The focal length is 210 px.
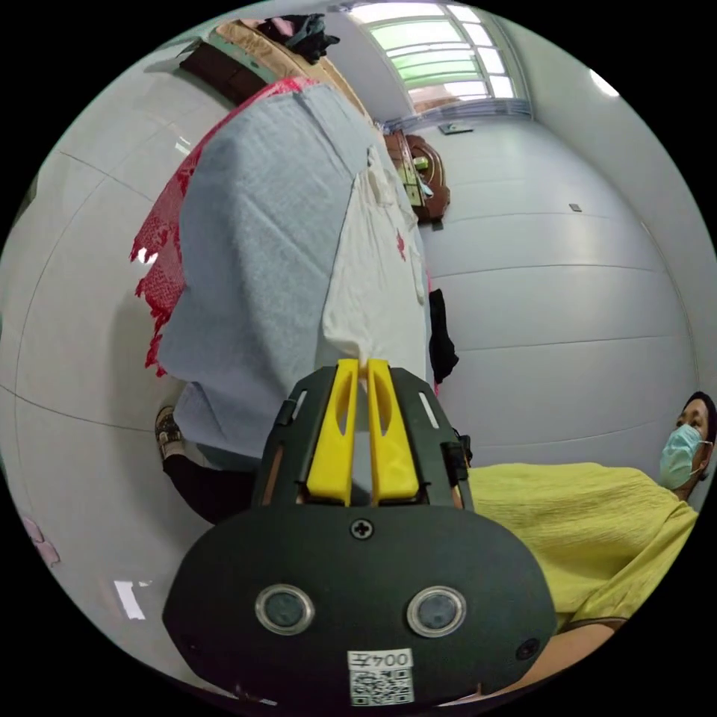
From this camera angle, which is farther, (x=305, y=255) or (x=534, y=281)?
(x=534, y=281)

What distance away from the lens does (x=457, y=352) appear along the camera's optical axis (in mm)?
1339

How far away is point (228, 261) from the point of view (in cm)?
14.1

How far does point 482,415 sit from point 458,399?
0.618ft

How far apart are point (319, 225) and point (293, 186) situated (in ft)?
0.206

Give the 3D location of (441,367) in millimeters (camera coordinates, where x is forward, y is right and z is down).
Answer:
(1093, 424, 7)

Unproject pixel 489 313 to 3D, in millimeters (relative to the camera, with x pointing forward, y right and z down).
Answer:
(1258, 866, -359)

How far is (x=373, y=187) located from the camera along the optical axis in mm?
401

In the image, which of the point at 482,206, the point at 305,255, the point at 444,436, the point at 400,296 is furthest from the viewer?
the point at 482,206

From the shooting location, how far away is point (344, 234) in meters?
0.283

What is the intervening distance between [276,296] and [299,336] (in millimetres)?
45

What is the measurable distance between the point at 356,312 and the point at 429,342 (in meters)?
0.810

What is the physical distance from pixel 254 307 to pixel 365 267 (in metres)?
0.251

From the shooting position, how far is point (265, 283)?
16.3 centimetres

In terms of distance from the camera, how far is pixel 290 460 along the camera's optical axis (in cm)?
6.7

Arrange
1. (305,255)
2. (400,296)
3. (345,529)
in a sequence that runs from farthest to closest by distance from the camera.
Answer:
(400,296)
(305,255)
(345,529)

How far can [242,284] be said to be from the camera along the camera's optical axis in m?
0.148

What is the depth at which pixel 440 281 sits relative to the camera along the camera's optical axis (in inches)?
57.99

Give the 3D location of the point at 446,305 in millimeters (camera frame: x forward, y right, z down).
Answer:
(1424, 607, -443)

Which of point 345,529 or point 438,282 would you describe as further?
point 438,282

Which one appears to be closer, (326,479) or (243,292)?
(326,479)

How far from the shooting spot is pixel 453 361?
1.089 metres

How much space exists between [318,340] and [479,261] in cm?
164.3
